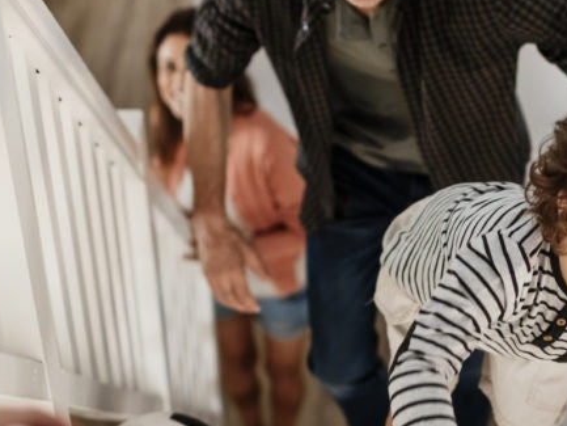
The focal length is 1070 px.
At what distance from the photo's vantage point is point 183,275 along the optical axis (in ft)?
9.04

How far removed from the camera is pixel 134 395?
2.24 meters

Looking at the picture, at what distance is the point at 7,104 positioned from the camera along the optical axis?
4.24 feet

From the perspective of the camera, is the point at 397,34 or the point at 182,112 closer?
the point at 397,34

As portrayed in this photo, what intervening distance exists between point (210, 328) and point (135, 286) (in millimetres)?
755

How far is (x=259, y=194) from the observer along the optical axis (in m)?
2.58

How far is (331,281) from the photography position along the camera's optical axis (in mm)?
2179

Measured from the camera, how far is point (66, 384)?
1647 millimetres

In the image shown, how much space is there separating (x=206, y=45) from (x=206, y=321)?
3.95 feet

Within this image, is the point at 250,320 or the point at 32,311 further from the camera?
the point at 250,320

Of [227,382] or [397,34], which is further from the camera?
[227,382]

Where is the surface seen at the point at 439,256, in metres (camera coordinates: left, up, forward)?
(-0.22, -0.06, 1.48)

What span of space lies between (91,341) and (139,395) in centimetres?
43

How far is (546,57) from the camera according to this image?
1.76 meters

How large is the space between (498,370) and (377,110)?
64 centimetres

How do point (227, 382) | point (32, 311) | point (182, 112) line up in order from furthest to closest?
point (227, 382) > point (182, 112) > point (32, 311)

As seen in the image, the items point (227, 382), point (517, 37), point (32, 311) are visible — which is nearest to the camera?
point (32, 311)

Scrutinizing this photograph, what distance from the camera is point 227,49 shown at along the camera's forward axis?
6.37 ft

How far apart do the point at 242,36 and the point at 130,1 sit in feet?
8.27

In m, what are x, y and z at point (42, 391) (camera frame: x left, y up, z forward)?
(0.33, -0.25, 1.50)

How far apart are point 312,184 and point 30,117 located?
745 mm

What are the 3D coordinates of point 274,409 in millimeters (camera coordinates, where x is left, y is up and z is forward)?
(25, -575, 3108)

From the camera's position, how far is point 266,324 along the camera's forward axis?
9.10 feet
